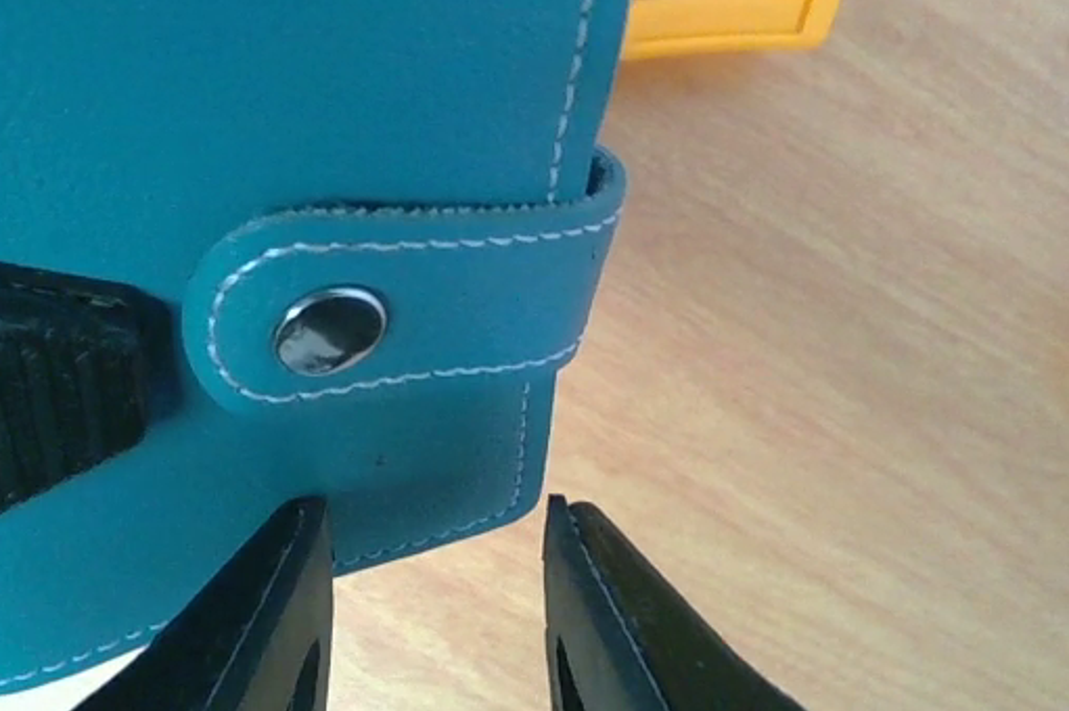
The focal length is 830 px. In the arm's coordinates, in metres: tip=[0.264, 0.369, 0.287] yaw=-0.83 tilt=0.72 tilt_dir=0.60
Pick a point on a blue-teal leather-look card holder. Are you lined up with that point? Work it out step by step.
Blue-teal leather-look card holder: pixel (239, 40)
Where the gripper would land if lowered straight down: (431, 540)
Gap right in the image ≈ -0.019 m
Gap up in the image ≈ 0.037 m
Image right, in the arm's axes = (cos(yaw), sin(yaw)) = (cos(-0.83), sin(-0.83)) = (0.675, -0.738)
Image up, in the arm's axes = (-sin(yaw), cos(yaw)) = (0.738, 0.675)
Move = gap right × image right + gap up × image up = -0.019 × (0.675, -0.738) + 0.037 × (0.738, 0.675) = (0.014, 0.039) m
Goal = tip + move = (0.264, 0.369) + (0.014, 0.039) = (0.278, 0.408) m
Length of the move = √(0.014² + 0.039²) = 0.041 m
Lined up (within 0.02 m)? 0.041 ≥ 0.02, so no
